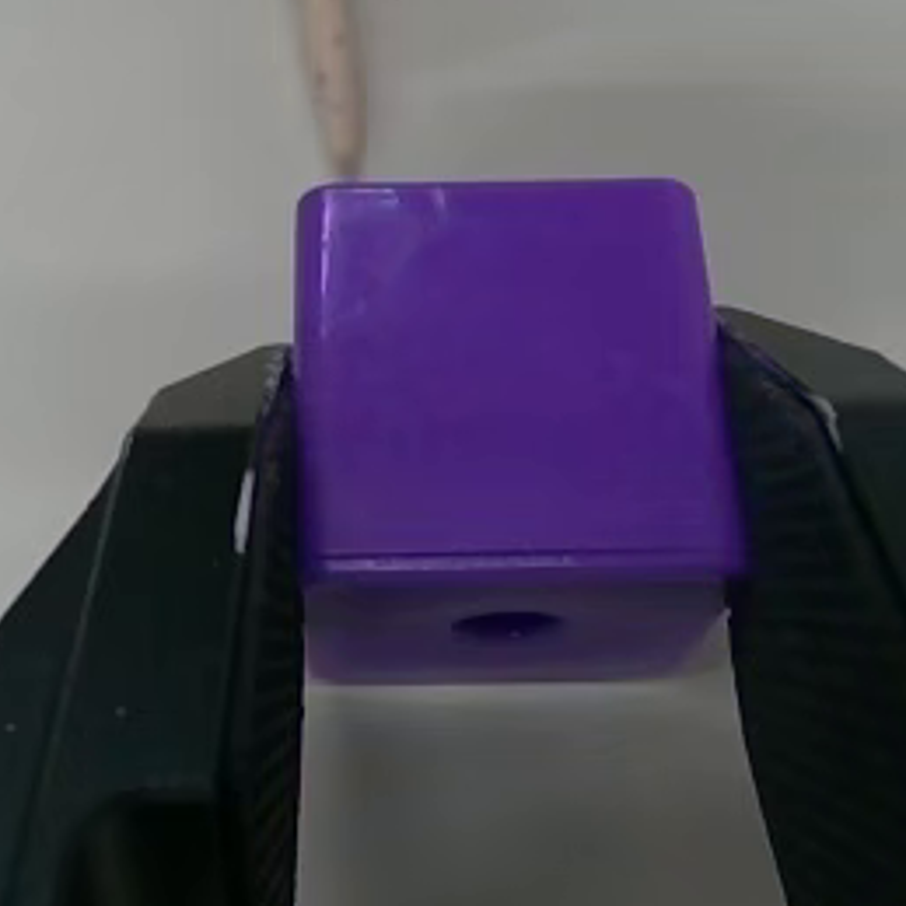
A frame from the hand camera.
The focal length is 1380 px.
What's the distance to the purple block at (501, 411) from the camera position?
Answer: Roughly 8.5 centimeters.
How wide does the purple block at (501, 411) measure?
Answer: Roughly 2.7 centimeters.
